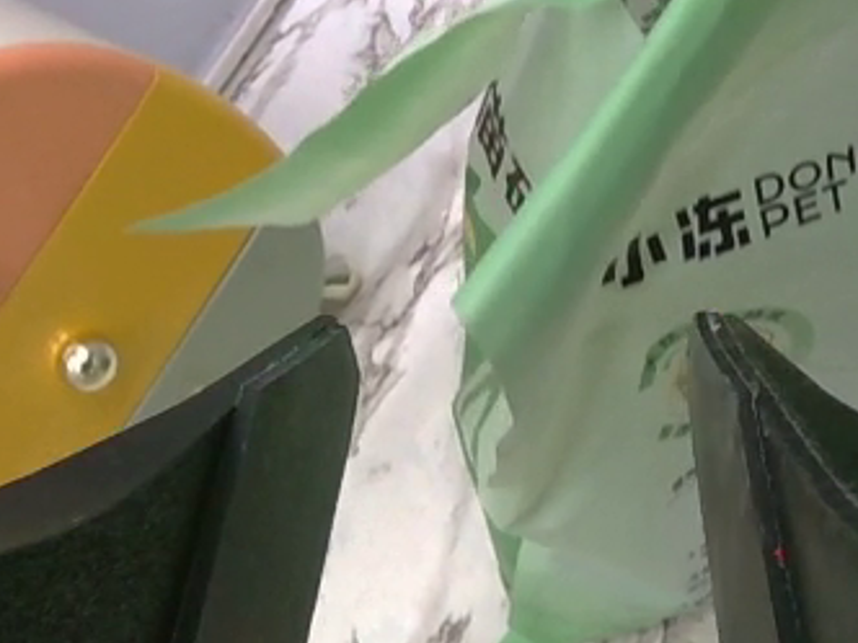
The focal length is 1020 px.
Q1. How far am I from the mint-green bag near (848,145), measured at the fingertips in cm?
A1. 8.7cm

